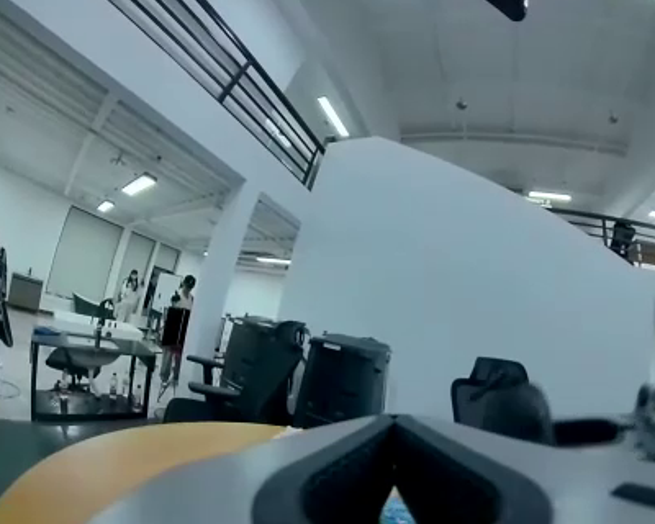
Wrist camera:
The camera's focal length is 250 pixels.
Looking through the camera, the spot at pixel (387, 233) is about 8 feet away.
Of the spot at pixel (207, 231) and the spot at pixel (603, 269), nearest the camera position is the spot at pixel (603, 269).
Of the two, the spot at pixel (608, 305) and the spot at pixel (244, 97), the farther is the spot at pixel (244, 97).
